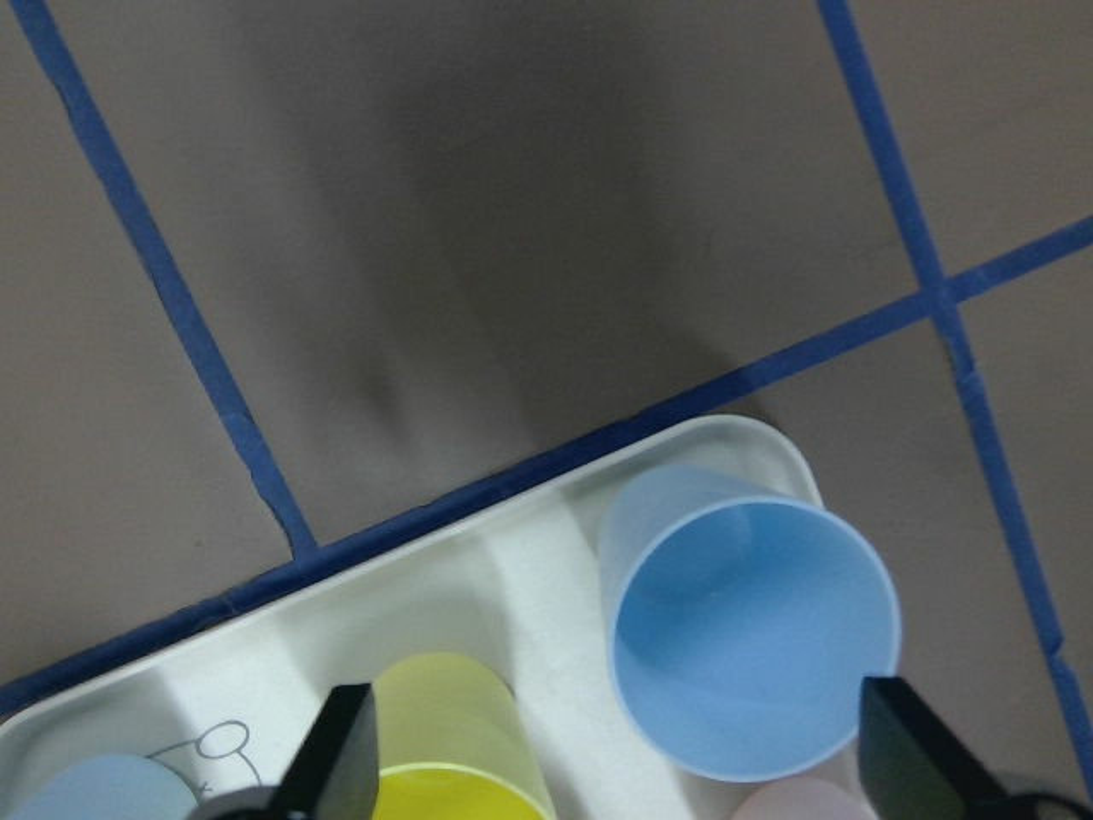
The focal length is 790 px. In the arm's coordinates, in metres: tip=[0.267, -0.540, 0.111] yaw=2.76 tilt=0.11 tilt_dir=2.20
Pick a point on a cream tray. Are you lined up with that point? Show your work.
Cream tray: pixel (514, 566)
Spot straight below the gripper: (559, 532)
Error right in the picture ≈ -0.015 m
Error up in the picture ≈ -0.010 m
Picture right, in the arm's axes = (cos(yaw), sin(yaw)) = (cos(2.76), sin(2.76)) = (-0.928, 0.372)
Picture up, in the arm's axes = (-sin(yaw), cos(yaw)) = (-0.372, -0.928)
Move = error right * picture right + error up * picture up = -0.015 * (-0.928, 0.372) + (-0.010) * (-0.372, -0.928) = (0.018, 0.004) m
Goal = tip + move = (0.267, -0.540) + (0.018, 0.004) = (0.285, -0.536) m
Distance to move = sqrt(0.018^2 + 0.004^2) = 0.018 m
Lined up (within 0.02 m)? 0.018 < 0.02, so yes
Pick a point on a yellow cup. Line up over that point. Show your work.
Yellow cup: pixel (448, 743)
Spot straight below the gripper: (559, 532)
Error right in the picture ≈ -0.036 m
Error up in the picture ≈ -0.034 m
Picture right, in the arm's axes = (cos(yaw), sin(yaw)) = (cos(2.76), sin(2.76)) = (-0.928, 0.372)
Picture up, in the arm's axes = (-sin(yaw), cos(yaw)) = (-0.372, -0.928)
Move = error right * picture right + error up * picture up = -0.036 * (-0.928, 0.372) + (-0.034) * (-0.372, -0.928) = (0.046, 0.018) m
Goal = tip + move = (0.267, -0.540) + (0.046, 0.018) = (0.313, -0.522) m
Distance to move = sqrt(0.046^2 + 0.018^2) = 0.049 m
Already lined up (within 0.02 m)? 0.049 >= 0.02, so no
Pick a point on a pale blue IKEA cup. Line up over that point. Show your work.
Pale blue IKEA cup: pixel (752, 634)
Spot straight below the gripper: (559, 532)
Error right in the picture ≈ 0.058 m
Error up in the picture ≈ -0.026 m
Picture right, in the arm's axes = (cos(yaw), sin(yaw)) = (cos(2.76), sin(2.76)) = (-0.928, 0.372)
Picture up, in the arm's axes = (-sin(yaw), cos(yaw)) = (-0.372, -0.928)
Move = error right * picture right + error up * picture up = 0.058 * (-0.928, 0.372) + (-0.026) * (-0.372, -0.928) = (-0.044, 0.046) m
Goal = tip + move = (0.267, -0.540) + (-0.044, 0.046) = (0.223, -0.494) m
Distance to move = sqrt((-0.044)^2 + 0.046^2) = 0.064 m
Already lined up (within 0.02 m)? 0.064 >= 0.02, so no
